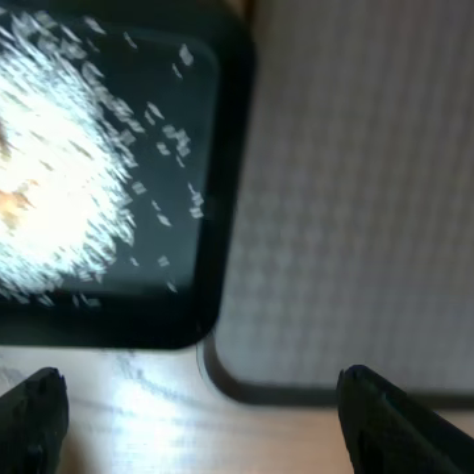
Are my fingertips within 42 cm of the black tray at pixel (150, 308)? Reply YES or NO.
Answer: YES
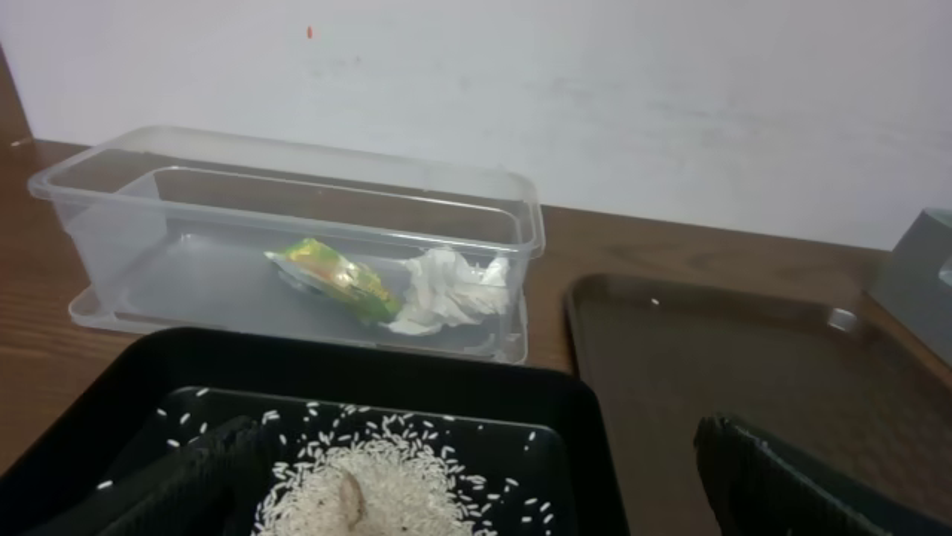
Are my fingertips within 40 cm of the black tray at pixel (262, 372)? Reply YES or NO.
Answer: YES
